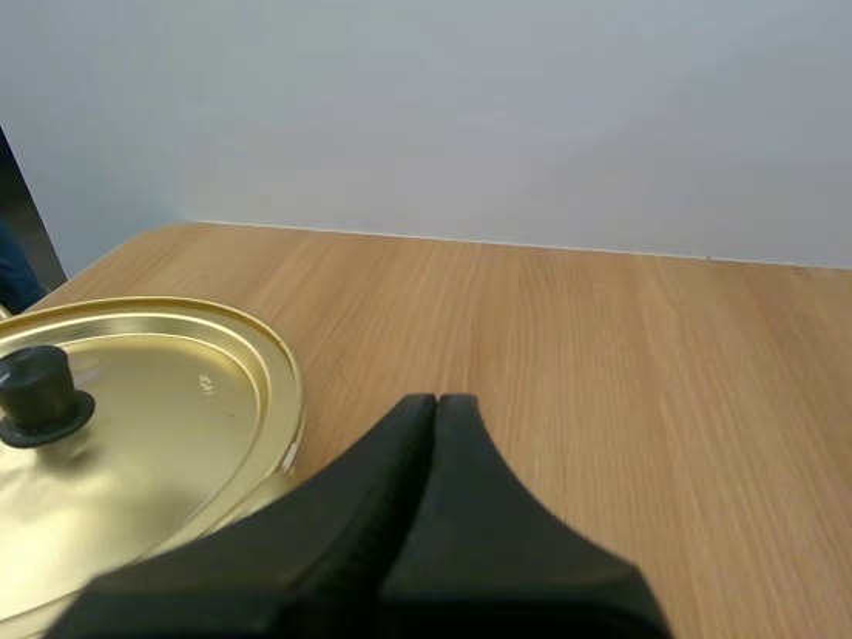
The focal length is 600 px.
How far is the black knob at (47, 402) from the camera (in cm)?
21.2
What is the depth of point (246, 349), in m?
0.264
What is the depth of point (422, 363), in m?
0.367
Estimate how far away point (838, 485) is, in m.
0.293
